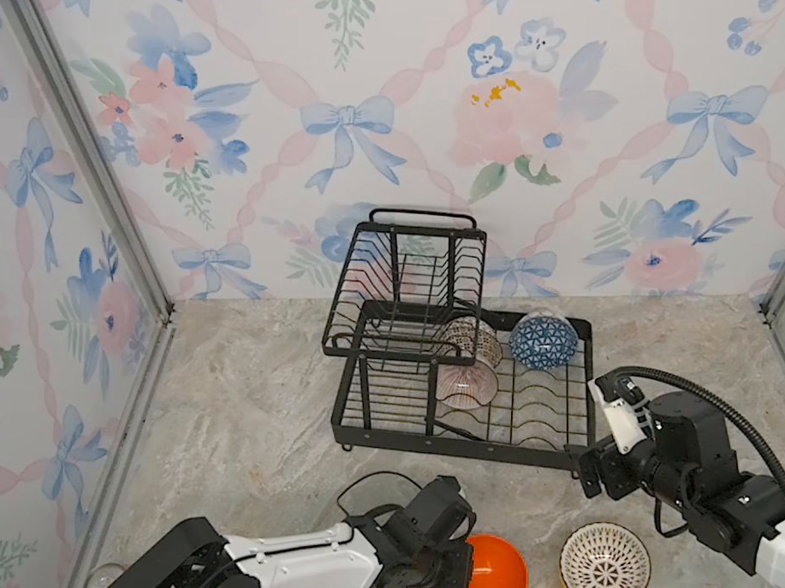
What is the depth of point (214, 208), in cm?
110.0
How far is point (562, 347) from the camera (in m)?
1.121
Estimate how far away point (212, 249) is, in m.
1.170
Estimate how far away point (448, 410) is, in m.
1.066
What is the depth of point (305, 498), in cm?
97.9
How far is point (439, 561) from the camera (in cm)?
76.8
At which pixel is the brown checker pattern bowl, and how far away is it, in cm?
(488, 346), 111.2 cm
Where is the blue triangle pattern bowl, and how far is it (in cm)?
(540, 341), 113.3 cm
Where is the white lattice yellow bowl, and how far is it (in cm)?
(603, 567), 86.8 cm
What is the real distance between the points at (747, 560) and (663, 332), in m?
0.686
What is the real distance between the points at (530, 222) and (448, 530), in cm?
61.9
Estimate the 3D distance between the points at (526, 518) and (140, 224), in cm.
82.3
